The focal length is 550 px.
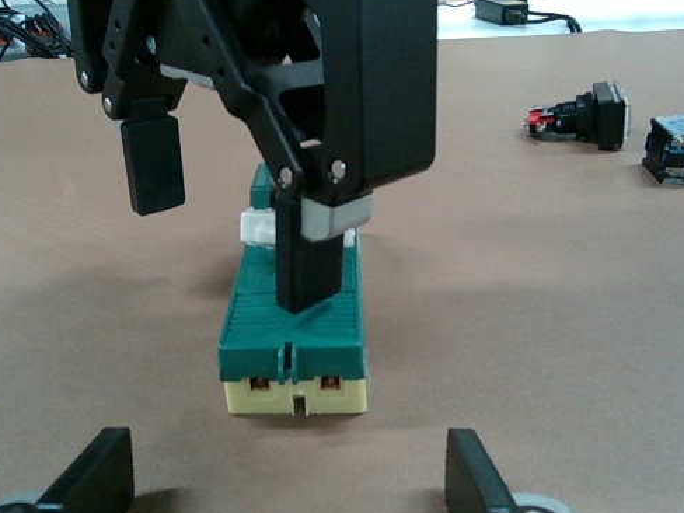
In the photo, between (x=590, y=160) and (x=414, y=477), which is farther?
(x=590, y=160)

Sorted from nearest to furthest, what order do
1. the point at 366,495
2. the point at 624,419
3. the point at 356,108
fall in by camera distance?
1. the point at 356,108
2. the point at 366,495
3. the point at 624,419

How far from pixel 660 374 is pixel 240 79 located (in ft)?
0.545

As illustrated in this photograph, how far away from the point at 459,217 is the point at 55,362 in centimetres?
20.0

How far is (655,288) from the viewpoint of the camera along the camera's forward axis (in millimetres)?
230

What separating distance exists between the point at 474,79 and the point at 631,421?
1.432 ft

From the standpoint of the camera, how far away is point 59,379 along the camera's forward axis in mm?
190

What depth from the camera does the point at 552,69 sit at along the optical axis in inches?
22.20

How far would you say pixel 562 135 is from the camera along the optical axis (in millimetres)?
396

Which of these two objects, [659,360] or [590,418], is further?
[659,360]

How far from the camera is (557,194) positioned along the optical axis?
31.1 cm

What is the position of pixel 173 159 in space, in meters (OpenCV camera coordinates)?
(-0.068, -0.039, 0.216)

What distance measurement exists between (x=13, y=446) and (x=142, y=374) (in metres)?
0.044

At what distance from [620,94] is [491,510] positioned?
33.6 centimetres

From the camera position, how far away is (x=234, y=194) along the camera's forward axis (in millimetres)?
322

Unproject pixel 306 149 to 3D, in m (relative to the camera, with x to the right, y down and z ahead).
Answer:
(-0.010, -0.029, 0.145)

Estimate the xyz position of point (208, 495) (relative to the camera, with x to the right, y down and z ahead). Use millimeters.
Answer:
(-37, 66, 149)

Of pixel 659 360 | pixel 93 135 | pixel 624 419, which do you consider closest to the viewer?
pixel 624 419

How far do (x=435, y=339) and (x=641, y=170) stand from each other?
216 millimetres

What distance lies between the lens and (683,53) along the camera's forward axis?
0.607m

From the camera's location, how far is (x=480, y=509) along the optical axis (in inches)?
4.69

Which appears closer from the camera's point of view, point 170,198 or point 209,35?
point 209,35

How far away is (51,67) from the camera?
65.1cm
